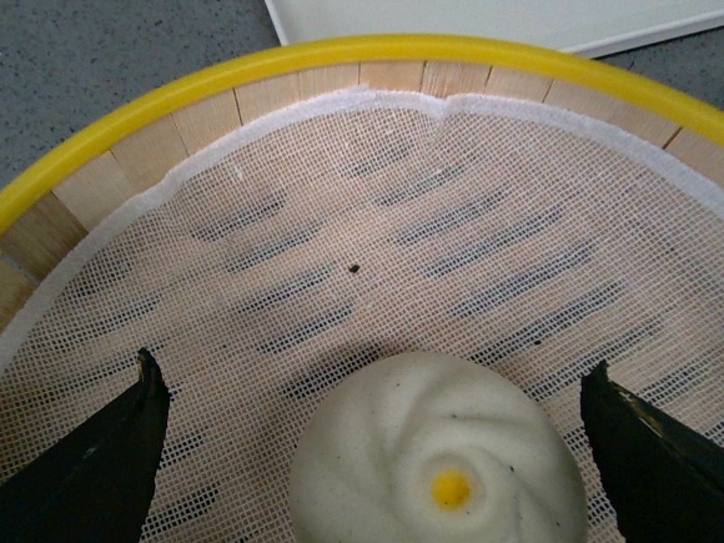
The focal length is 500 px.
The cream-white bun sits 2.6 centimeters from the gripper's fingertips.
